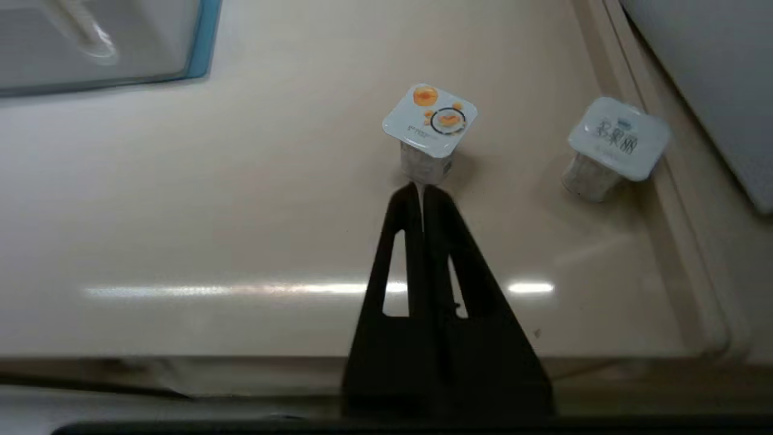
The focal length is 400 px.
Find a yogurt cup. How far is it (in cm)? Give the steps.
Position in the image: (430, 118)
Endpoints: (404, 171), (443, 91)
Size in pixels = √((443 − 404)² + (171 − 91)²) = 89 px
Real size ≈ 7.6 cm
Depth = focal length × real size / size in pixels = 400 × 7.6 / 89 = 34.2 cm
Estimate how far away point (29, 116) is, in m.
0.430
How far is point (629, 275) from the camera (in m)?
0.309
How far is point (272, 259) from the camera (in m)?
0.333
